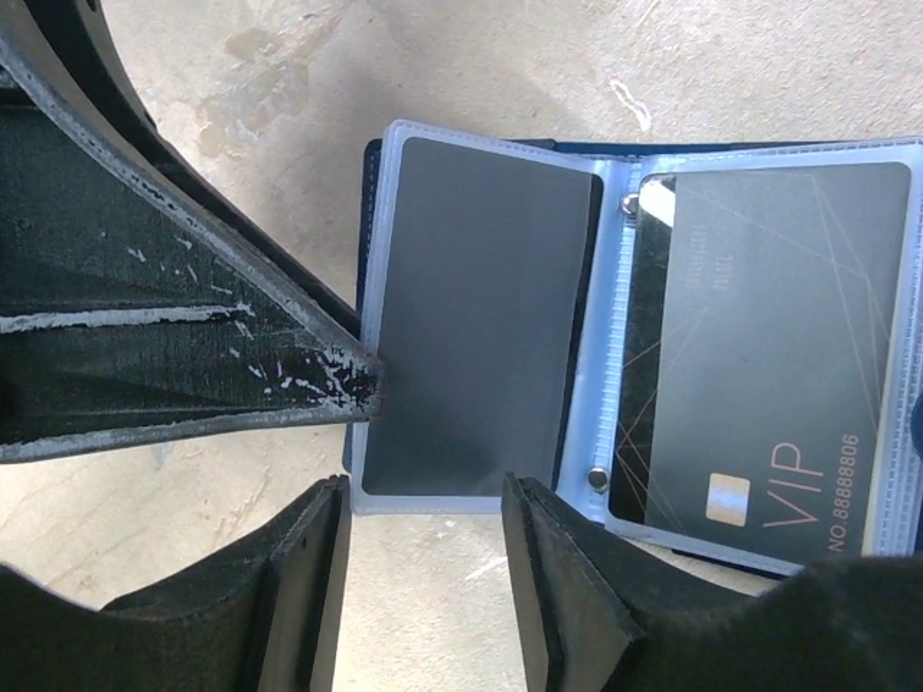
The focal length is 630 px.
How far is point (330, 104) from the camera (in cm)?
21.5
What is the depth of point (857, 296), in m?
0.127
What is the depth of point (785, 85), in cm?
14.9
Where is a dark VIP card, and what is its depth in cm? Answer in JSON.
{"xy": [770, 244], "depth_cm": 13.6}
